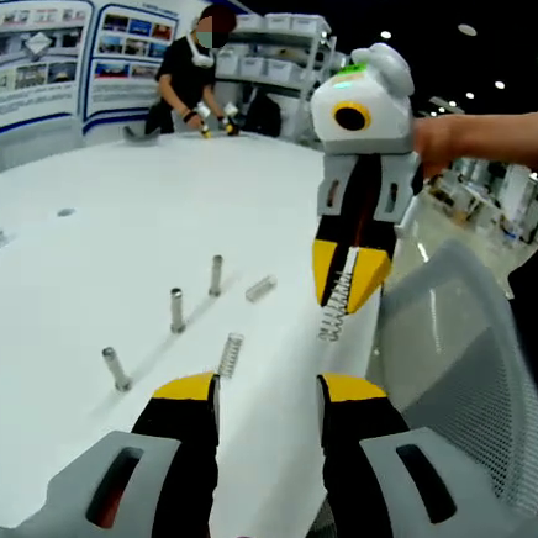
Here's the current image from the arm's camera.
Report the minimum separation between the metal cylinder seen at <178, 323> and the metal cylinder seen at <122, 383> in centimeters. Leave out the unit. 8
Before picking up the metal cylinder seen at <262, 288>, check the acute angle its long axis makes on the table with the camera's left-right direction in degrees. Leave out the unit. 52
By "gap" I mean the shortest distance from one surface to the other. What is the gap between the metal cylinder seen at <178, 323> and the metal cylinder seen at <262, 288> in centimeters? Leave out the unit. 10
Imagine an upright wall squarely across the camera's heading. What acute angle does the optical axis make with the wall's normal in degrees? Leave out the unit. 35
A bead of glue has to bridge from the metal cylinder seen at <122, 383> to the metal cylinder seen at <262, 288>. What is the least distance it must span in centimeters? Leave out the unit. 19
